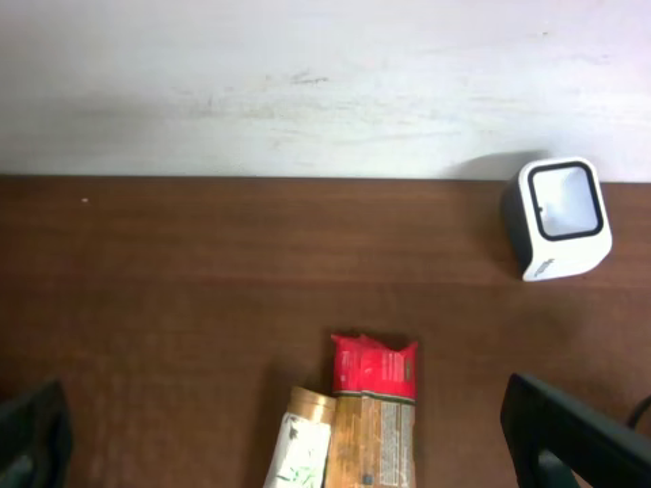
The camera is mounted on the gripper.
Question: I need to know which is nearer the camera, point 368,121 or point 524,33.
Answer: point 524,33

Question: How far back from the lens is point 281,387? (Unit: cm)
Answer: 48.5

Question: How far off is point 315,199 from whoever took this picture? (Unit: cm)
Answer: 59.3

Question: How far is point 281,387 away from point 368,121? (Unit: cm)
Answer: 31.7

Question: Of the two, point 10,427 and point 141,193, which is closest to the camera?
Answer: point 10,427

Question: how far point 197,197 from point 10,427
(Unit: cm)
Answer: 53.8

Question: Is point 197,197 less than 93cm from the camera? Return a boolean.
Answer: true

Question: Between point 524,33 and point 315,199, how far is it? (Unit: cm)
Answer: 29.7

